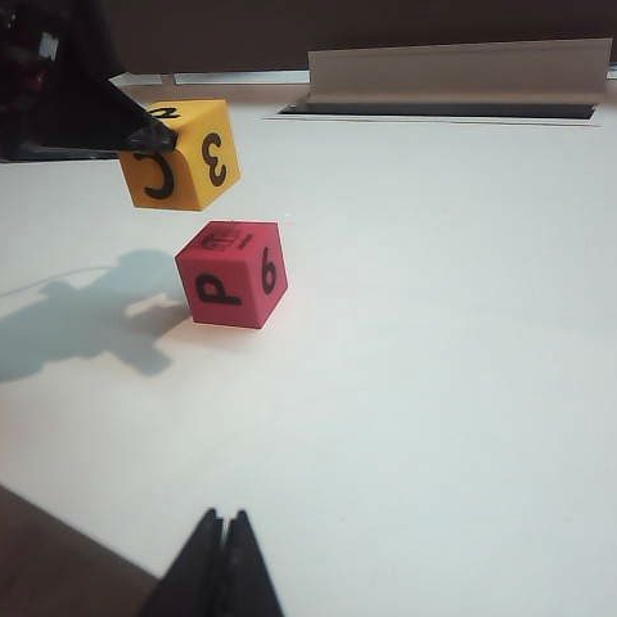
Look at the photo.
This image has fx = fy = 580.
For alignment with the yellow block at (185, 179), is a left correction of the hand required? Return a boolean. true
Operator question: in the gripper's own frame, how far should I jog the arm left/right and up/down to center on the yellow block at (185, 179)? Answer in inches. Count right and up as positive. [-2.0, -1.2]
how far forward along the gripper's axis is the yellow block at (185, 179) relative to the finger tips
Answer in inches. 10.1
